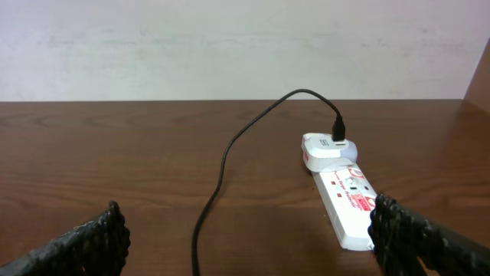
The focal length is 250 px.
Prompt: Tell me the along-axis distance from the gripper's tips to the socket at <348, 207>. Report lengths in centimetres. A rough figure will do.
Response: The socket at <348, 207>: 16 centimeters.

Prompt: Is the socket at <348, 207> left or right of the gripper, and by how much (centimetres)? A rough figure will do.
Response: 12 centimeters to the right, approximately.

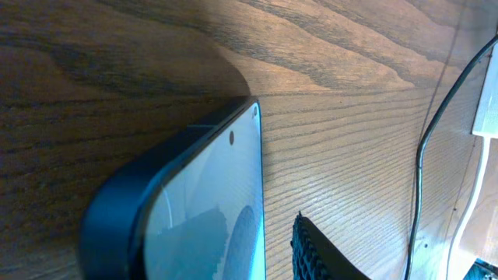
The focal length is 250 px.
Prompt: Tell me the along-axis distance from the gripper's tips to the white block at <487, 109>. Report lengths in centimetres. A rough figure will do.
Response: The white block at <487, 109>: 22 centimeters.

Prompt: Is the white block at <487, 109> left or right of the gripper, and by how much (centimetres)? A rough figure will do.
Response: 29 centimeters to the right, approximately.

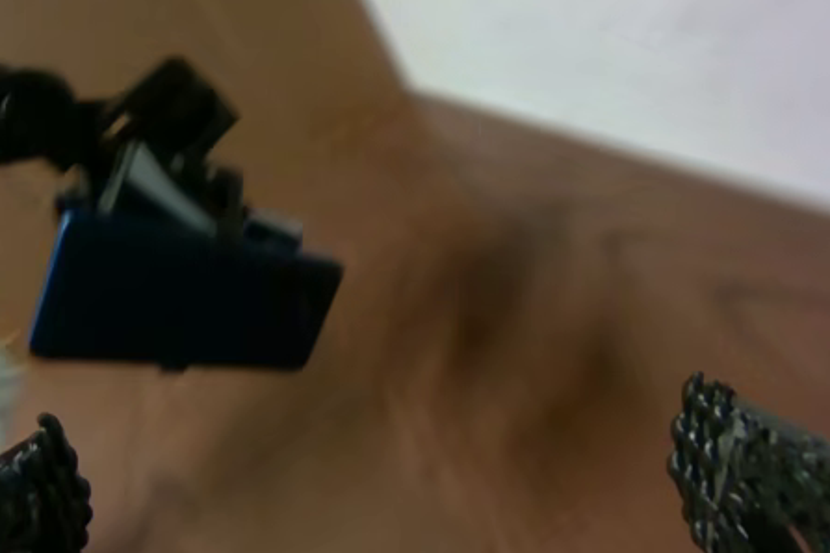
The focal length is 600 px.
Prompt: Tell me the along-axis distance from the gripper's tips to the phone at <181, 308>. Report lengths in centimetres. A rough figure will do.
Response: The phone at <181, 308>: 19 centimeters.

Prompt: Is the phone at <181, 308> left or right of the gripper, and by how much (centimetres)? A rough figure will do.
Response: 9 centimeters to the left, approximately.

